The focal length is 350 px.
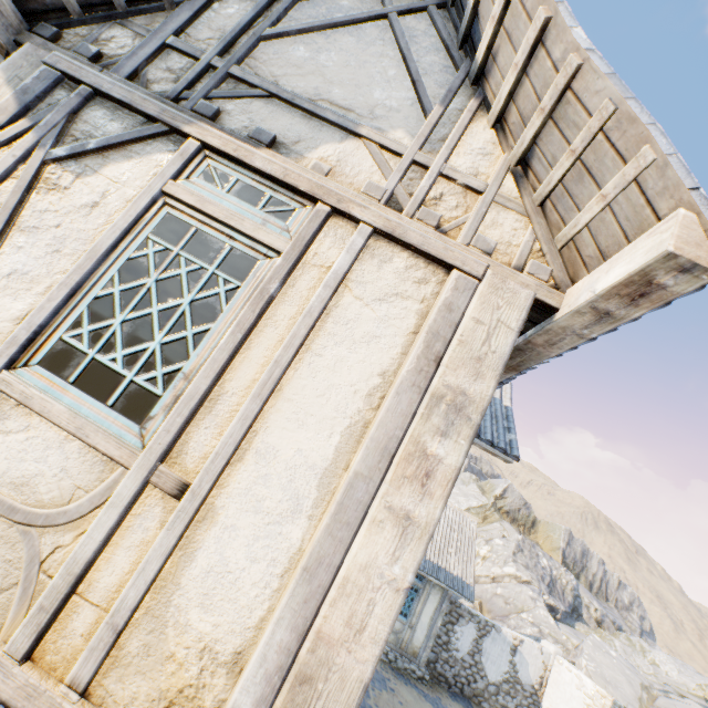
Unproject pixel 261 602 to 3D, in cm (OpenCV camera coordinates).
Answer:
(-44, 118, 168)

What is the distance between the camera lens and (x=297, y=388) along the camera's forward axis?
6.48 feet

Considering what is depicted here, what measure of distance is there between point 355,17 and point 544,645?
885 inches

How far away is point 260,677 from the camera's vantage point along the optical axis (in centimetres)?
156

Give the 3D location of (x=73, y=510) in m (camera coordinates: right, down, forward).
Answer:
(-1.38, 0.77, 1.75)

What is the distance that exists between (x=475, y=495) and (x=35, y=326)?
41.2m

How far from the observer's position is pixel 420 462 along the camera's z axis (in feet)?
6.22

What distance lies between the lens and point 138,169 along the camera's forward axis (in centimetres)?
234

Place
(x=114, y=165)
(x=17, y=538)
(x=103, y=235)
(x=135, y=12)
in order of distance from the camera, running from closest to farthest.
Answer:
1. (x=17, y=538)
2. (x=103, y=235)
3. (x=114, y=165)
4. (x=135, y=12)

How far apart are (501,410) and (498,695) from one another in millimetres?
15592

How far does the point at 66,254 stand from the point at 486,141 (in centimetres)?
298

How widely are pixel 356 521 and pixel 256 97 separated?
3.04 m

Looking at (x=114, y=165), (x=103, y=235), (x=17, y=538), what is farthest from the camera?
(x=114, y=165)

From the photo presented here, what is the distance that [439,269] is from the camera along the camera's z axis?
2238 millimetres

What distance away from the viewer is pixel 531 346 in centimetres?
265

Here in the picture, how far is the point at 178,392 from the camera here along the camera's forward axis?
1.94m

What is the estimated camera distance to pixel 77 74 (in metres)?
2.47

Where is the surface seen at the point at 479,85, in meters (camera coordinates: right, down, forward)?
(1.00, -2.14, 2.83)

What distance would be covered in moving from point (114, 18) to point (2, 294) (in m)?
2.50

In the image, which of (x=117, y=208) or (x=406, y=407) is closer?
(x=406, y=407)

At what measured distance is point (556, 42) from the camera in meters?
2.07

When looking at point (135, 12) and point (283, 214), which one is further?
point (135, 12)

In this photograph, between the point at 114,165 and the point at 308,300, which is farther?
the point at 114,165
